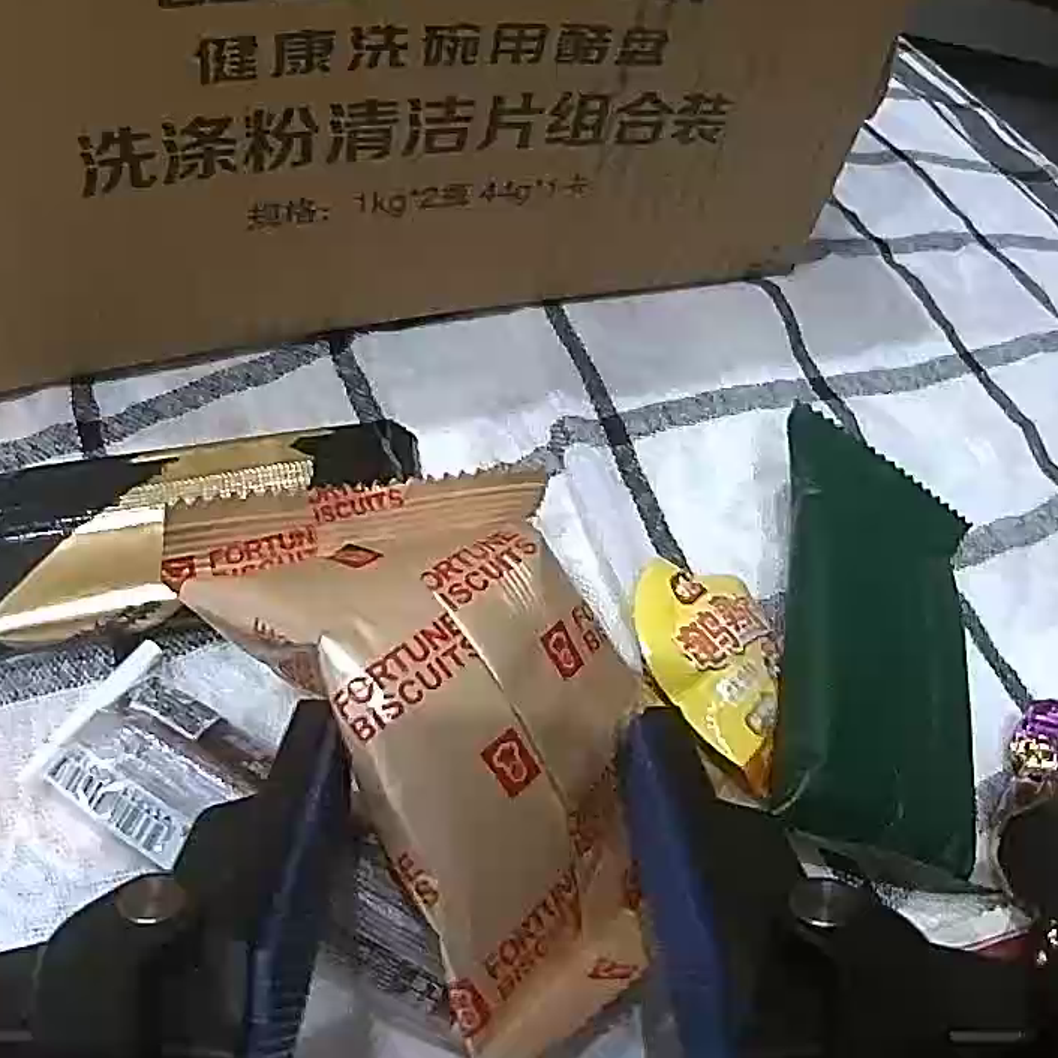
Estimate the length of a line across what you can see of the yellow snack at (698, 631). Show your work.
Real size: about 3.5 cm
Edge pixels: (652, 562), (771, 740)
Apparent size = sqrt((771 - 652)^2 + (740 - 562)^2) = 214 px
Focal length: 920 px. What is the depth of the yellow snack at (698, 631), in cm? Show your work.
Depth = focal length * real size / apparent size = 920 * 3.5 / 214 = 15.0 cm
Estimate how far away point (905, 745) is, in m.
0.141
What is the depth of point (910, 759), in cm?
14.0
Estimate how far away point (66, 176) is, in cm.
14.3
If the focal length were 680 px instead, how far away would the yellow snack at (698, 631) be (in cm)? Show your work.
Depth = focal length * real size / apparent size = 680 * 3.5 / 214 = 11.1 cm
